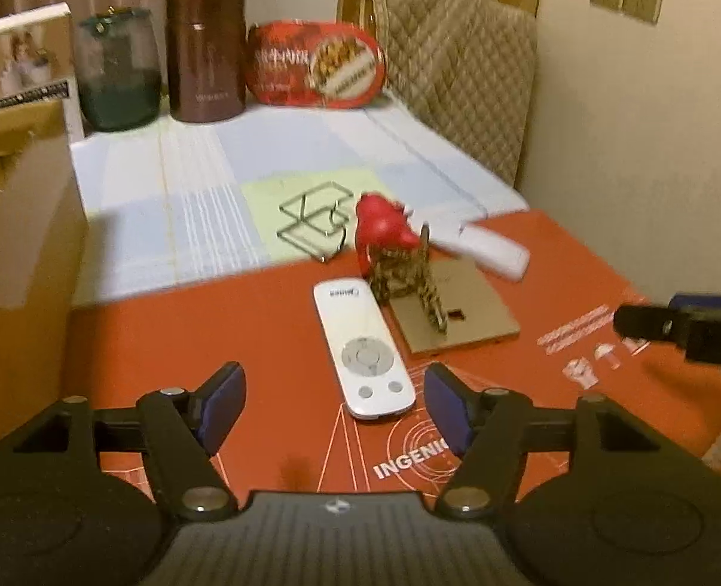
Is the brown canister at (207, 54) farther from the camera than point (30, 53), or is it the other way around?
The brown canister at (207, 54).
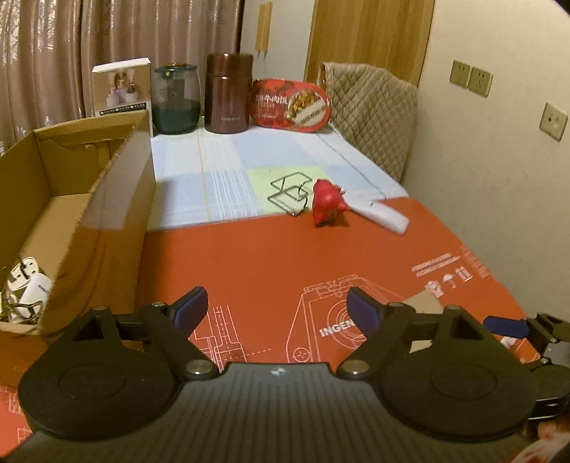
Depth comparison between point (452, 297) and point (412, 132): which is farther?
Point (412, 132).
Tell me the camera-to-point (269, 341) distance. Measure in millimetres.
223 mm.
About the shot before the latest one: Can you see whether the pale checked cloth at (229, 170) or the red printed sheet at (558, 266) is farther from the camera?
The pale checked cloth.
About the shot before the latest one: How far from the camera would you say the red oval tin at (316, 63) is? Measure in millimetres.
578 mm.
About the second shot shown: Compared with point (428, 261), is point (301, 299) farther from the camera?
No.
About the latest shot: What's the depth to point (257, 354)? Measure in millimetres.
212 mm.
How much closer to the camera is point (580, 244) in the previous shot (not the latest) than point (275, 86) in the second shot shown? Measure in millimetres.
183 mm.
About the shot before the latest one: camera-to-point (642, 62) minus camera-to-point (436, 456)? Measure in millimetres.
418 mm.
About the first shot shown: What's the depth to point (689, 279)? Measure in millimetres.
711 mm.
